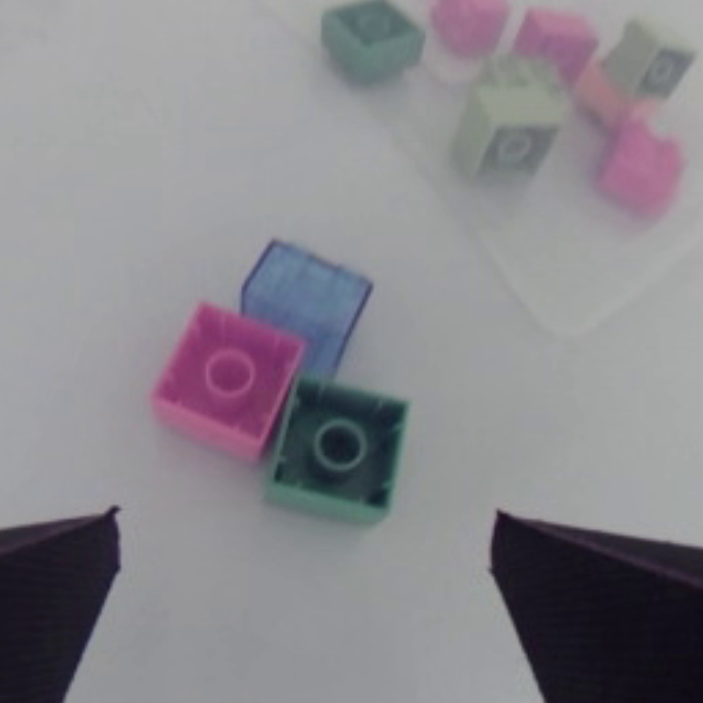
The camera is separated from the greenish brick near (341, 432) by 6 in.
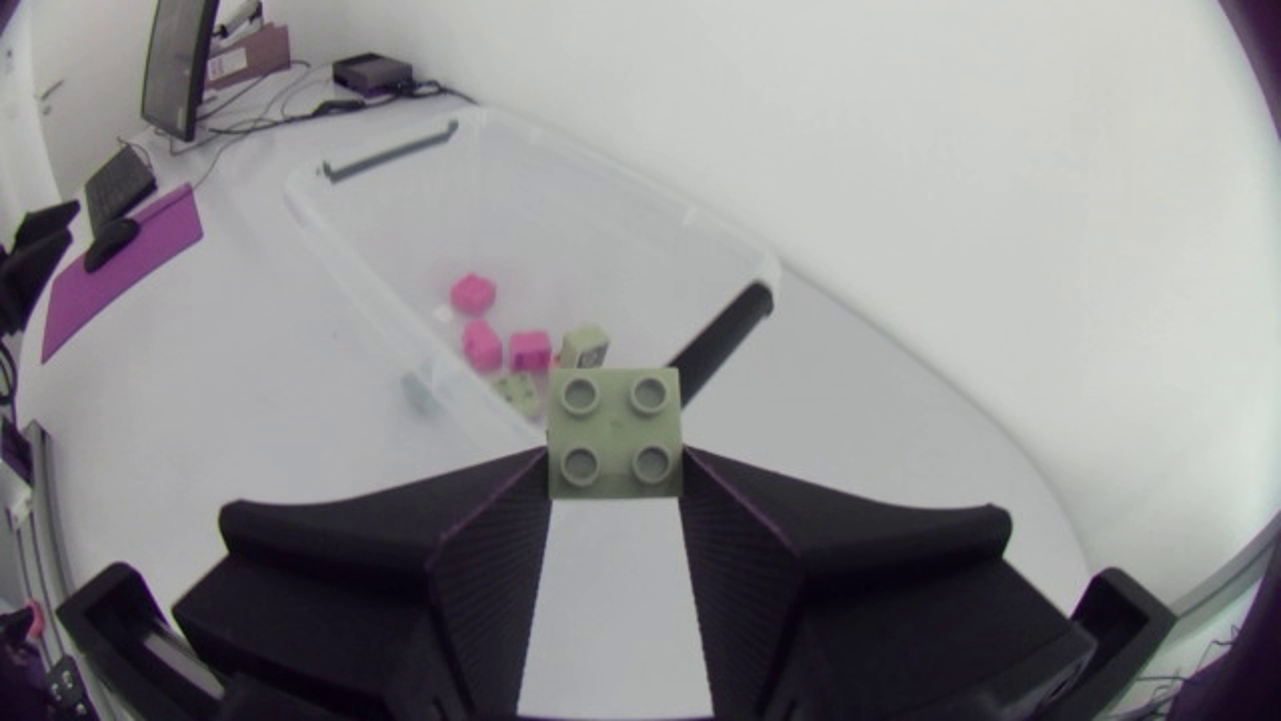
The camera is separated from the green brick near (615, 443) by 4 in.
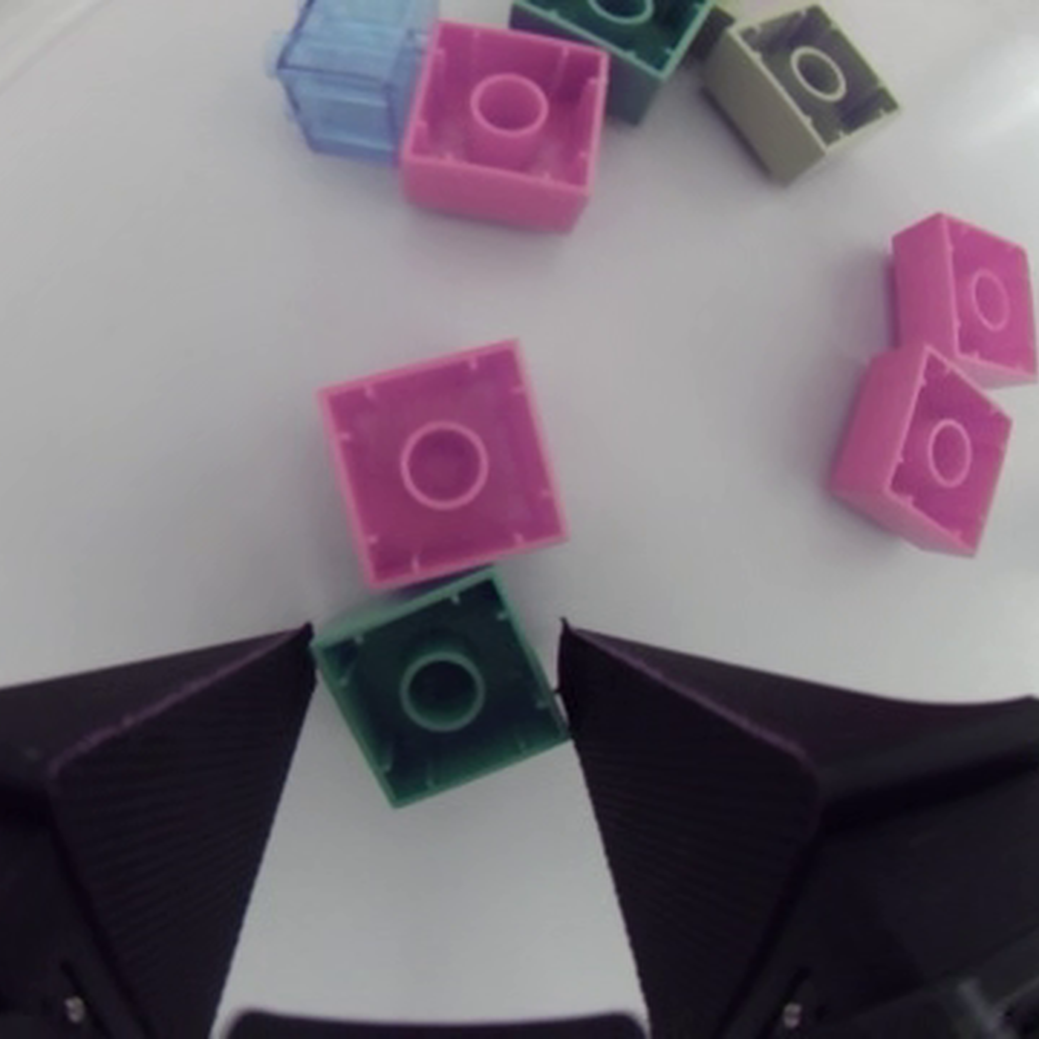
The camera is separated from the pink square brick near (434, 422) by 4 in.
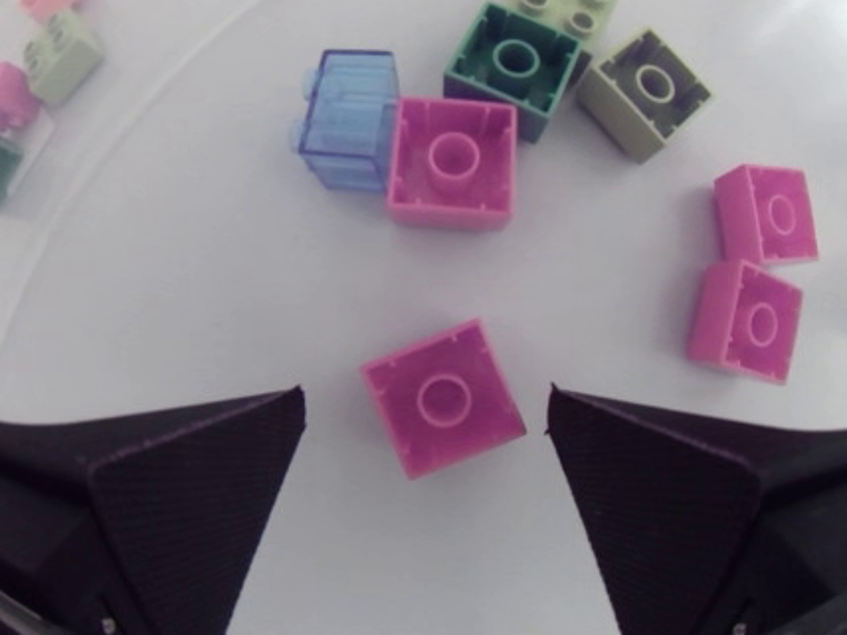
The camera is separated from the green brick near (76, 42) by 5 in.
